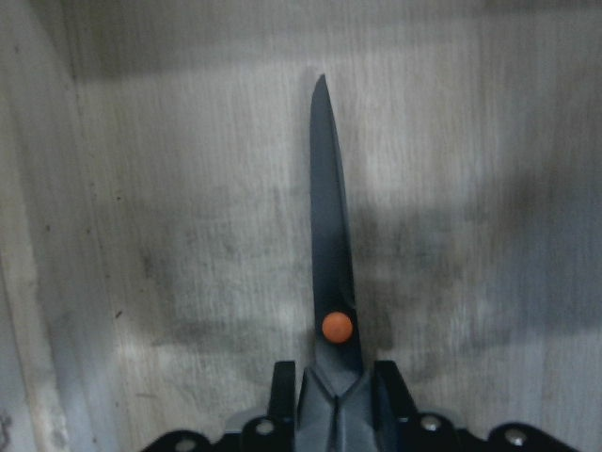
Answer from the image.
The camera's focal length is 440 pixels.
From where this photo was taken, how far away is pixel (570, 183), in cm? 14.9
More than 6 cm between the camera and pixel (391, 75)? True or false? True
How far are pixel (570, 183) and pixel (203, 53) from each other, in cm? 13.2
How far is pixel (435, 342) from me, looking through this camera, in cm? 15.9
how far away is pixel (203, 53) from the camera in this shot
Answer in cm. 14.5
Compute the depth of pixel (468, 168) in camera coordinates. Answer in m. 0.149
